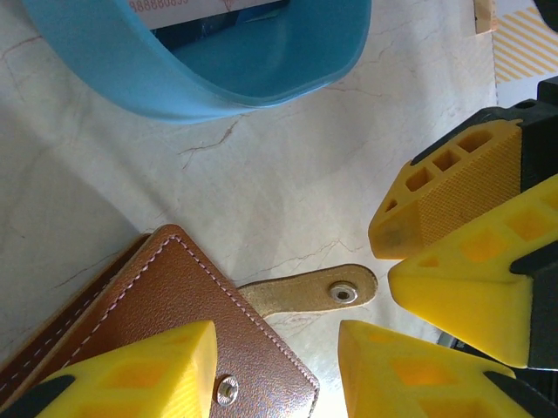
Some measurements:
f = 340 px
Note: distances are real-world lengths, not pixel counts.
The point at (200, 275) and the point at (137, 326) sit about 2.3 cm from each other.
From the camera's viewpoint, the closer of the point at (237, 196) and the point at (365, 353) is the point at (365, 353).
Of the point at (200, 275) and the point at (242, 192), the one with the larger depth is the point at (242, 192).
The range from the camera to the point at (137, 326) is 9.0 cm.
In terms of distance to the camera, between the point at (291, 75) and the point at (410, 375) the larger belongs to the point at (291, 75).
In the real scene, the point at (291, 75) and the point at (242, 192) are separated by 4.8 cm, point to point.
